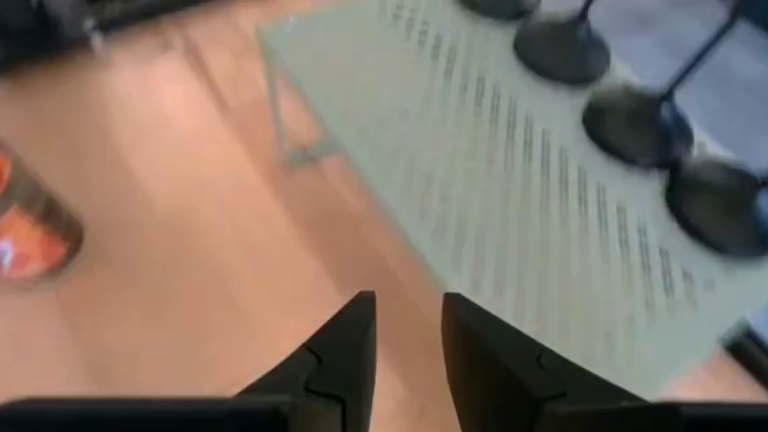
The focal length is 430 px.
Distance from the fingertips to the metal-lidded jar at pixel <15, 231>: 311 mm.
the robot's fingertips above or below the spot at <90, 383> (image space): Above.
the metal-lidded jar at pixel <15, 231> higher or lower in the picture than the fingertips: Higher.
